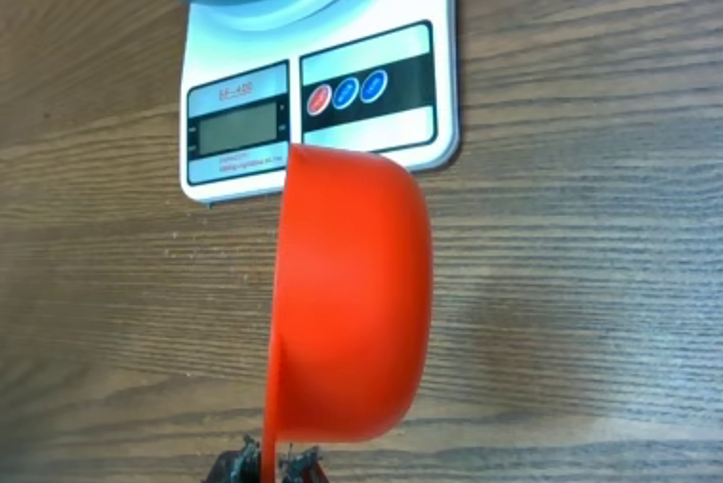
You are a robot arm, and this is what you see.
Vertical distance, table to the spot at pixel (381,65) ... 21 millimeters
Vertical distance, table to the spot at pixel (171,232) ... 0 millimeters
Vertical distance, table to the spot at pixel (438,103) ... 18 millimeters
